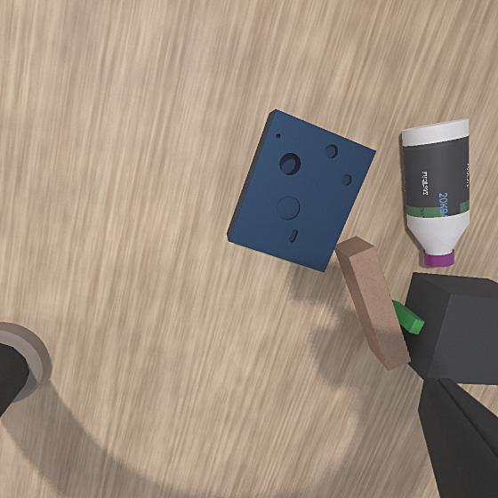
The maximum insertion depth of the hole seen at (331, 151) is 7 mm.
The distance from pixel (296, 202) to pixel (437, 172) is 134 mm.
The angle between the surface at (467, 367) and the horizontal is 0 deg.
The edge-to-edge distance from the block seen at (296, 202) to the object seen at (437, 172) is 34 mm.
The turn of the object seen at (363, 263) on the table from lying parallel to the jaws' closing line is 67 deg.
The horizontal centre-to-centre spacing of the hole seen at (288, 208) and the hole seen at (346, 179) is 63 mm.
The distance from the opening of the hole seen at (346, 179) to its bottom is 5 mm.
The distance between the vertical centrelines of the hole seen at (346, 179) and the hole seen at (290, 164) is 59 mm.
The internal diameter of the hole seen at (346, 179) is 10 mm.
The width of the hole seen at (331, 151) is 13 mm.
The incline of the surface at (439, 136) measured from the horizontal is 24 deg.
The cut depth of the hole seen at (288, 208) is 4 mm.
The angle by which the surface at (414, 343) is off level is 90 deg.
